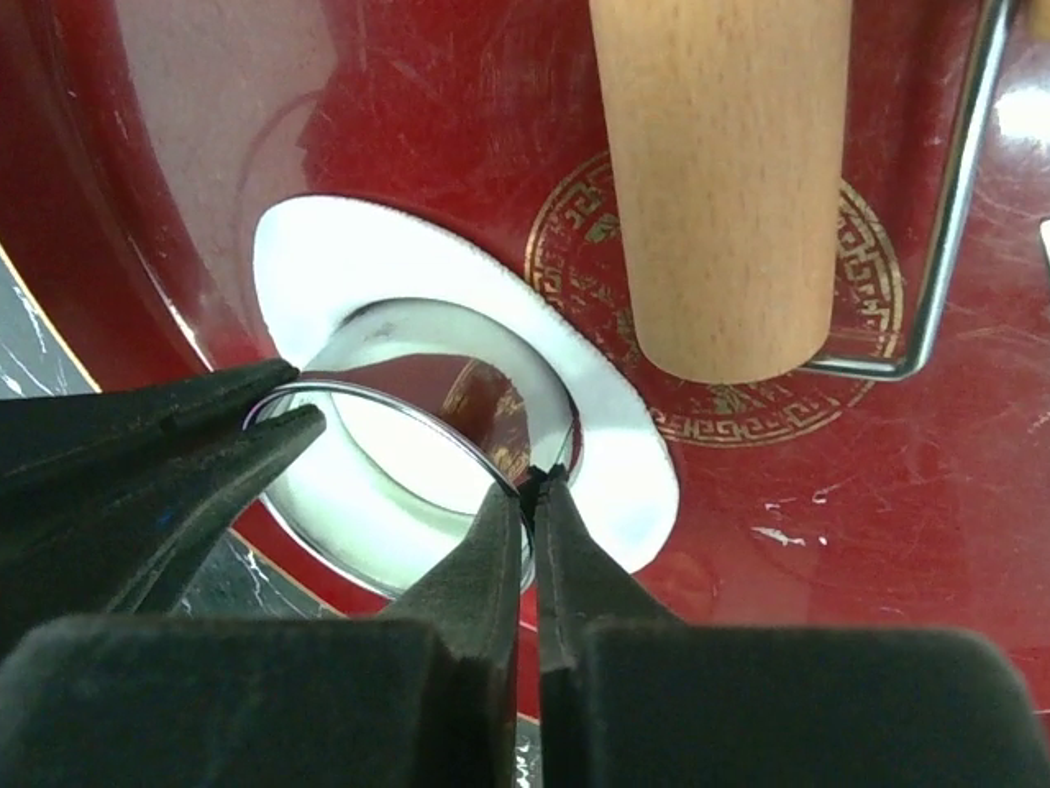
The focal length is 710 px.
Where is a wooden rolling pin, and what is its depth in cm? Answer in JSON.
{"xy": [721, 69], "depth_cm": 7.8}
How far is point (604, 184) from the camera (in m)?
0.124
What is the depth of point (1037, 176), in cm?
10.0
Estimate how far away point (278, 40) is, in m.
0.127
